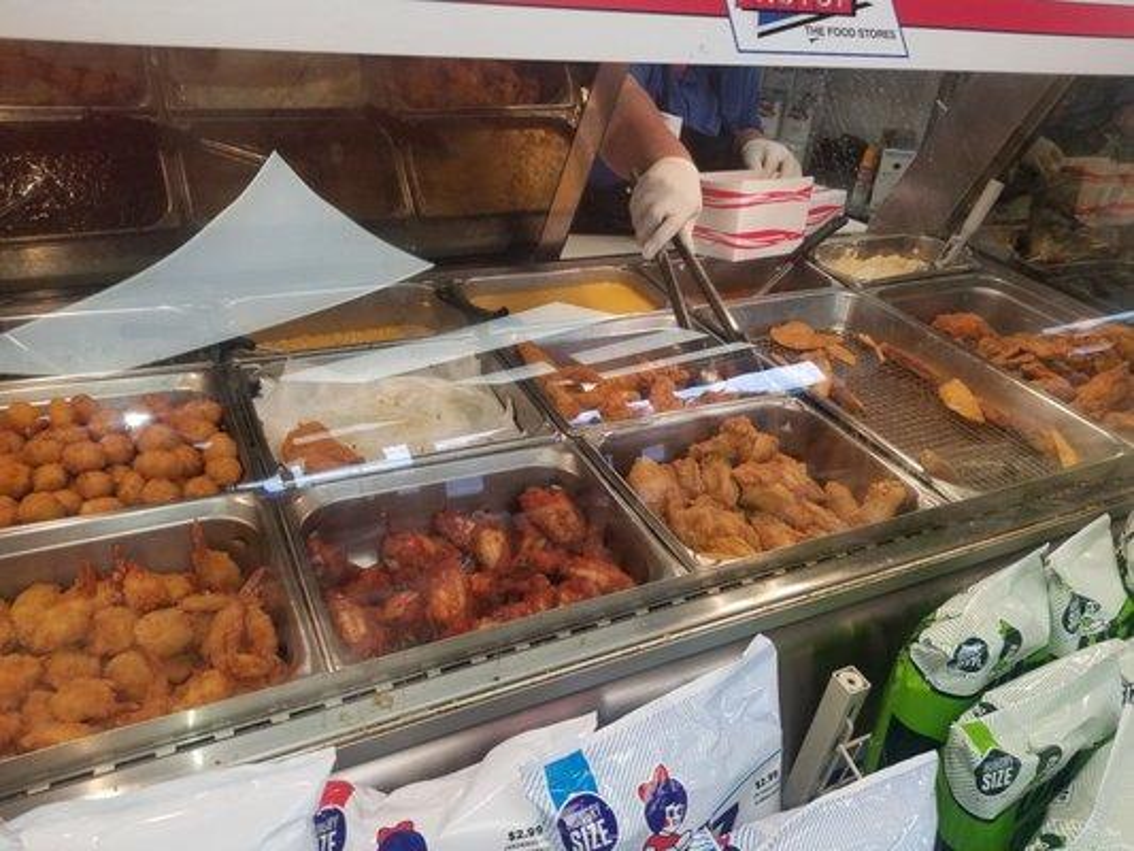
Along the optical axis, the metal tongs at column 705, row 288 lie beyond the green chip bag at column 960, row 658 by 39 centimeters.
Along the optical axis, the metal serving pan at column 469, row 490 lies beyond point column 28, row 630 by 17 centimeters.
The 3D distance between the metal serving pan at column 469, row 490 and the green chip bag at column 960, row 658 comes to 42 centimeters.
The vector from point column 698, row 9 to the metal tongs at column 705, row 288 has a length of 50 centimeters.
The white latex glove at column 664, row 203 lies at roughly 124 centimeters from the camera.
